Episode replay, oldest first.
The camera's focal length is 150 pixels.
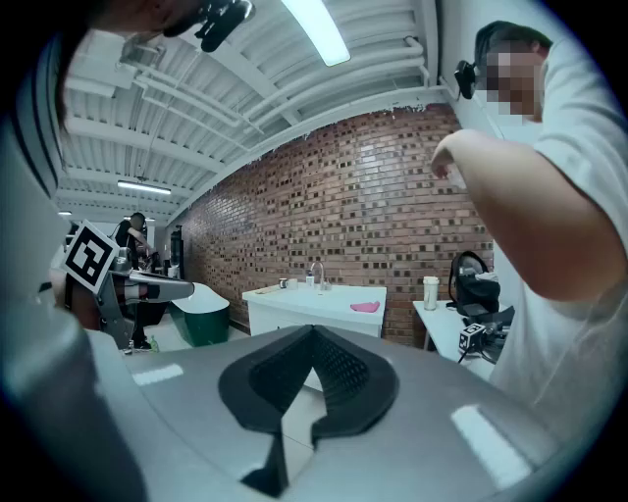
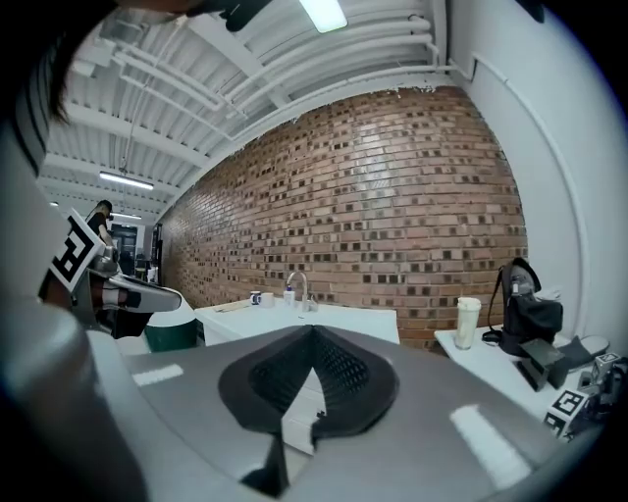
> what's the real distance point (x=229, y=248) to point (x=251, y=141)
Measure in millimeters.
1225
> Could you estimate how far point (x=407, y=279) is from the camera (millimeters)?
672
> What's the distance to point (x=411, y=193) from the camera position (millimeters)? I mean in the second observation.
683
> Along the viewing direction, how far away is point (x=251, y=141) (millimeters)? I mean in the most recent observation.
1358
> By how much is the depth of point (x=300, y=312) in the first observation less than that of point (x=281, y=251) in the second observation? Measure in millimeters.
240
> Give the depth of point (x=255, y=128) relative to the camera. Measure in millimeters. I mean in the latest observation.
1227
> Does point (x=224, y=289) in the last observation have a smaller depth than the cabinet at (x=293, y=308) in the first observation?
nope
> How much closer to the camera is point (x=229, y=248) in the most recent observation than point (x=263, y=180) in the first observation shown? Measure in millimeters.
353
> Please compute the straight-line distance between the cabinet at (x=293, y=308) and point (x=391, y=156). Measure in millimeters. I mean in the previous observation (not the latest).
1310
